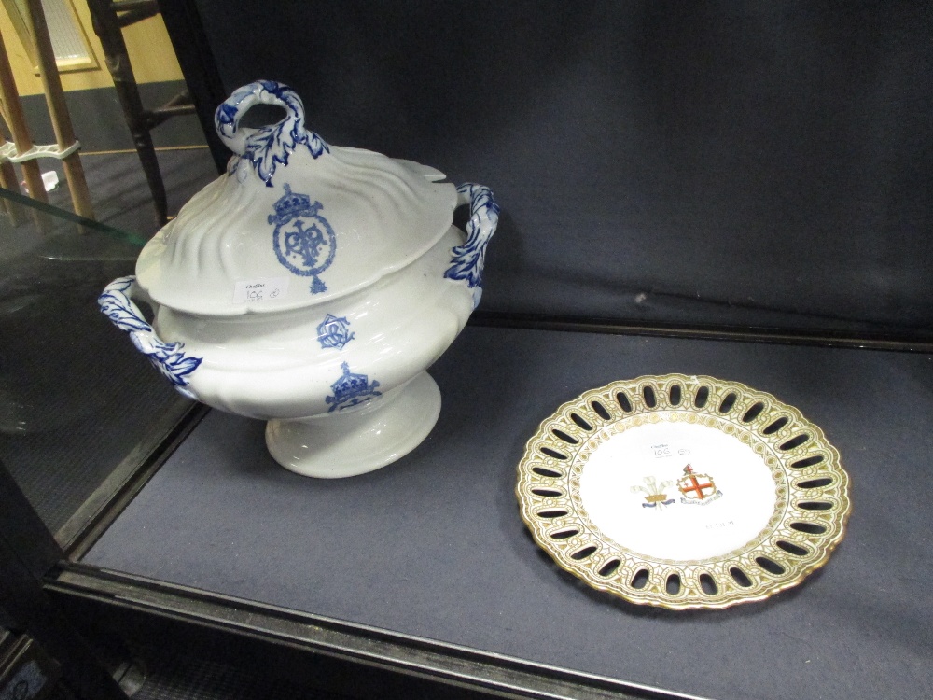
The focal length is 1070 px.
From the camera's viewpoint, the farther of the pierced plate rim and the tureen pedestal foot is the tureen pedestal foot.
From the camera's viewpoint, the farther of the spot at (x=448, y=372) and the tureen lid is the spot at (x=448, y=372).
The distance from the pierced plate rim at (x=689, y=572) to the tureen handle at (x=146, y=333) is 0.43 m.
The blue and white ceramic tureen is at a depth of 0.75 m.
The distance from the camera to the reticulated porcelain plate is 0.83 m.
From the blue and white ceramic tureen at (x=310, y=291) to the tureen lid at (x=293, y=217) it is 0.06 m.
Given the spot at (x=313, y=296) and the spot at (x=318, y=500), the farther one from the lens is the spot at (x=318, y=500).
